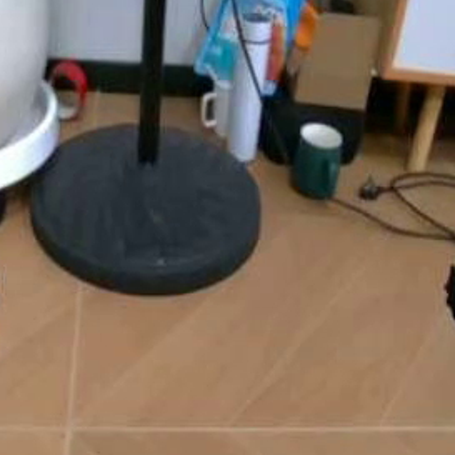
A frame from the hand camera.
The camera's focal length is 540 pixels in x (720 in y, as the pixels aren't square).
> Does the dark green mug at (317, 165) stretch wider than 2 inches? True or false?
True.
> How much distance separates the camera from the dark green mug at (317, 165)? Use a full sentence.
The scene depth at the dark green mug at (317, 165) is 40.9 inches.
